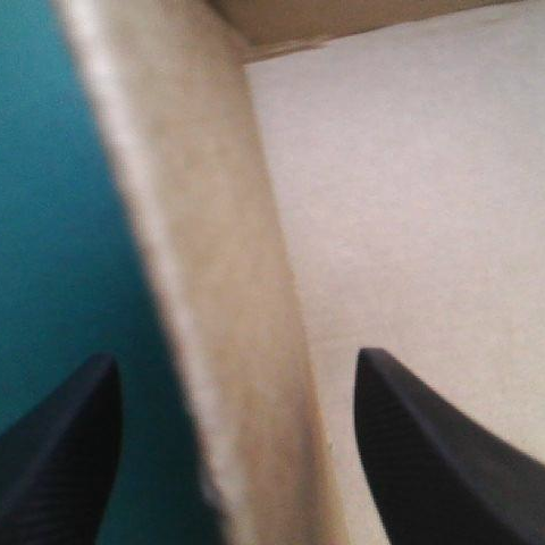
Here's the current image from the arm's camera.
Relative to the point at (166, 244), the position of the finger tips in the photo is lower.
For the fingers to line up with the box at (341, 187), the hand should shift 0.027m right.
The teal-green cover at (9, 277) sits 0.073m from the gripper's fingertips.
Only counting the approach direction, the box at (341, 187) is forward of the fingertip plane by 0.041m.
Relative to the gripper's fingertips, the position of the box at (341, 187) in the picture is higher.
